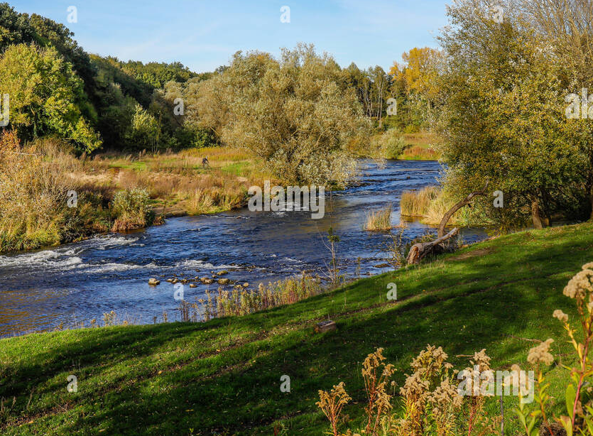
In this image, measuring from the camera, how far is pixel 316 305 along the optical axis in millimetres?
14898

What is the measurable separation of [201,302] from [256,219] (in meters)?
16.5

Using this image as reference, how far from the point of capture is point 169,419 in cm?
865

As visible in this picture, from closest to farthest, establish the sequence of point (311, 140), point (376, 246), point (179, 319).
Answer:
1. point (179, 319)
2. point (376, 246)
3. point (311, 140)

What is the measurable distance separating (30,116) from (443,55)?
37.7 m

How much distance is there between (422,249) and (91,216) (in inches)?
800

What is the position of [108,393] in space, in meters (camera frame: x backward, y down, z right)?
(-9.76, 3.17, -3.39)

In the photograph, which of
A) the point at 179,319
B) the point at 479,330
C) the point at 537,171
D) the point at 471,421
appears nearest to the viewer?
the point at 471,421

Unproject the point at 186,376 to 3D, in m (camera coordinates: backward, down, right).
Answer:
(-10.35, 3.02, -2.10)

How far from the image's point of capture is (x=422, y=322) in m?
12.3

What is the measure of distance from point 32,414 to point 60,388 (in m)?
1.03

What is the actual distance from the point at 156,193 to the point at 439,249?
24085 millimetres

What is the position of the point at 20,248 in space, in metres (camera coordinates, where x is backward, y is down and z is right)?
(-26.81, 1.49, -13.61)

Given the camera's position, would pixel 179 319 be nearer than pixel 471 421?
No

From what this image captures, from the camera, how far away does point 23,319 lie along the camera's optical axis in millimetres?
16610

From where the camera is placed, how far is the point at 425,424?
197 inches

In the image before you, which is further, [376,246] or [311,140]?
[311,140]

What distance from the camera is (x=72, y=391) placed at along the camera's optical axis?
992 cm

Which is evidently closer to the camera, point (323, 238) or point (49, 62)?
point (323, 238)

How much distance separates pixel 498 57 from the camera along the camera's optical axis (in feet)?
73.5

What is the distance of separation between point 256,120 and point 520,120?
24.3m

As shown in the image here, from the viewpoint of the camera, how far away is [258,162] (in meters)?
43.3

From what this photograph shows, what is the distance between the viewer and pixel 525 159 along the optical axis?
814 inches
